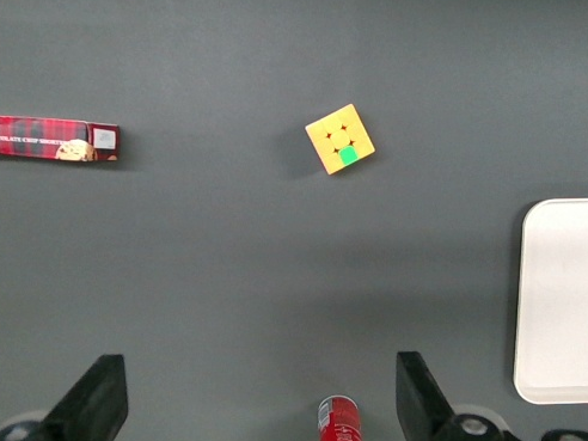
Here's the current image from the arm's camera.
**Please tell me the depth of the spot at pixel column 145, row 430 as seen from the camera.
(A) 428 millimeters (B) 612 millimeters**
(B)

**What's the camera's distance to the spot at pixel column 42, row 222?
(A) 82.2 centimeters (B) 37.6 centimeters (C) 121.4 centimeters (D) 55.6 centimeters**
(D)

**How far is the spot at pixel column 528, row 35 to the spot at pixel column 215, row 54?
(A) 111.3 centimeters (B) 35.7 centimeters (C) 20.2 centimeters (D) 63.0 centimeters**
(B)

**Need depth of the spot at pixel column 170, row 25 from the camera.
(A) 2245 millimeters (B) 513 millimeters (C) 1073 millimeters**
(B)

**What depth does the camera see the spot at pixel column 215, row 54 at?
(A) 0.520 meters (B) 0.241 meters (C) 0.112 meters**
(A)

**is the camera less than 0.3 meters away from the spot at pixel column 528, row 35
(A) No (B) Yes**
(A)

